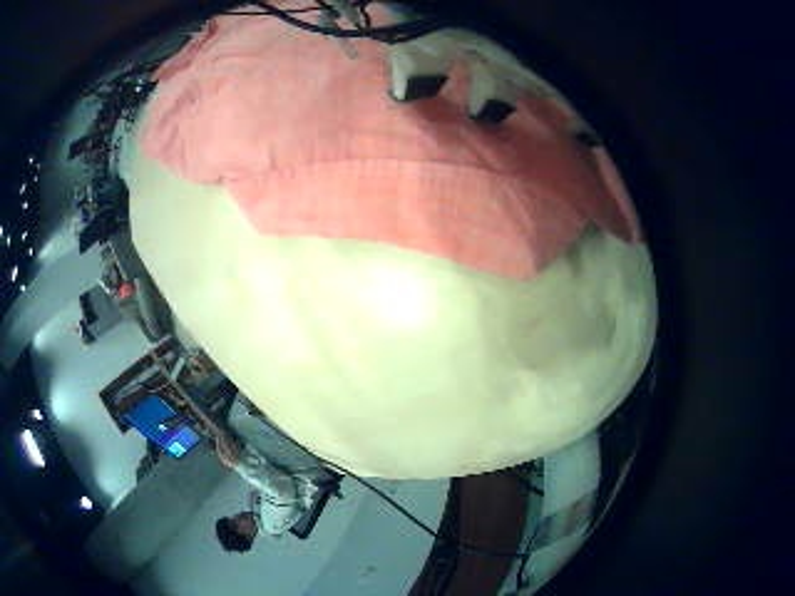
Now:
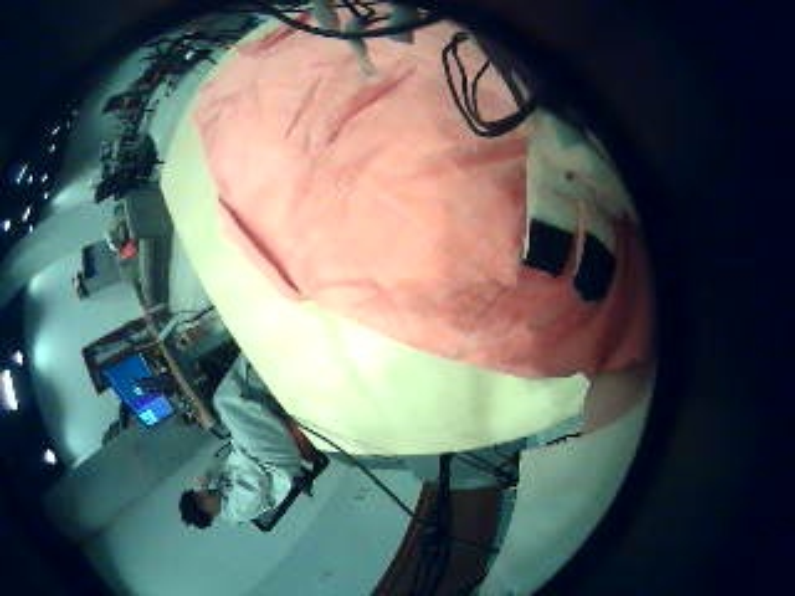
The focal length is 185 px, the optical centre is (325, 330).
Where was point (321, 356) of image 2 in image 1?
[320, 411]
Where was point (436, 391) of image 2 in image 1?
[433, 440]
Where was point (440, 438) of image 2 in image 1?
[445, 469]
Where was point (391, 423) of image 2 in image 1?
[397, 460]
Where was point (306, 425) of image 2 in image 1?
[322, 456]
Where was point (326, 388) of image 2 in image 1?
[331, 434]
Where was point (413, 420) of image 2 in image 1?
[417, 458]
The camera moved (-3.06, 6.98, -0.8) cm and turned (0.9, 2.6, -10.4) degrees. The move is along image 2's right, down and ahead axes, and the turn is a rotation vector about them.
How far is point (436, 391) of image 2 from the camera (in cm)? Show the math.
Match in image 1: (433, 440)
Lens distortion: too large to triangulate
Depth ≈ 16.2 cm
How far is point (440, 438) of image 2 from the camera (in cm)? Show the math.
Match in image 1: (445, 469)
Lens distortion: too large to triangulate
Depth ≈ 18.0 cm
